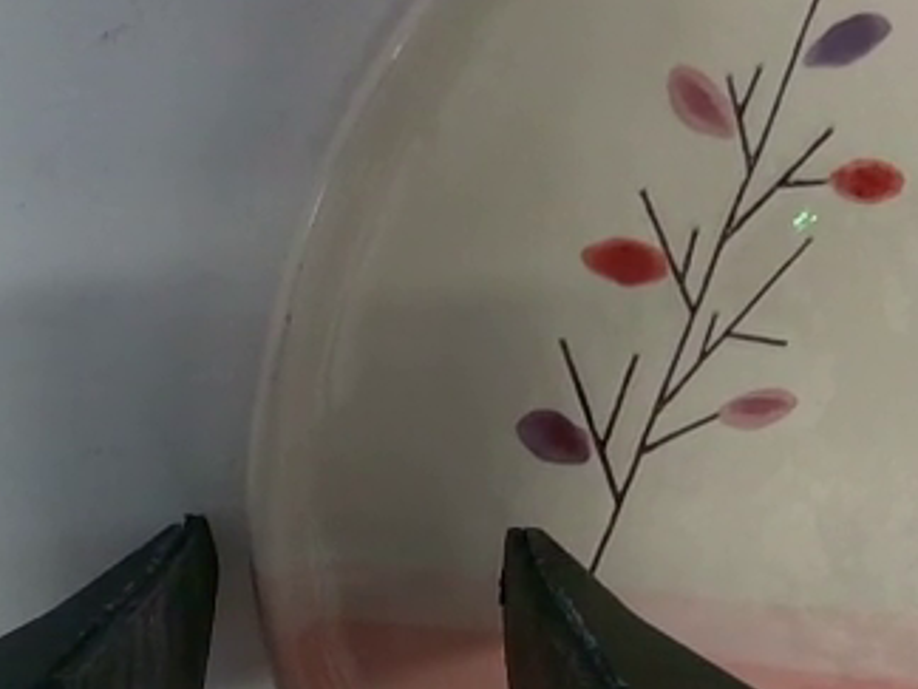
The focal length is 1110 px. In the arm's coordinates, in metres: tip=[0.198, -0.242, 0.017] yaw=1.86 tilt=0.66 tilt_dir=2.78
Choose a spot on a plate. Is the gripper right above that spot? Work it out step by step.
Plate: at (803, 236)
Going straight down, the gripper lands at: (340, 535)
Offset right in the image ≈ 0.068 m
Offset up in the image ≈ 0.037 m
Image right, in the arm's axes = (cos(yaw), sin(yaw)) = (cos(1.86), sin(1.86)) = (-0.285, 0.958)
Image up, in the arm's axes = (-sin(yaw), cos(yaw)) = (-0.958, -0.285)
Move = offset right · image right + offset up · image up = 0.068 · (-0.285, 0.958) + 0.037 · (-0.958, -0.285) = (-0.055, 0.055) m
Target = tip + move = (0.198, -0.242) + (-0.055, 0.055) = (0.143, -0.187) m
Distance to move = √((-0.055)² + 0.055²) = 0.078 m
Lined up (within 0.02 m)? 0.078 ≥ 0.02, so no
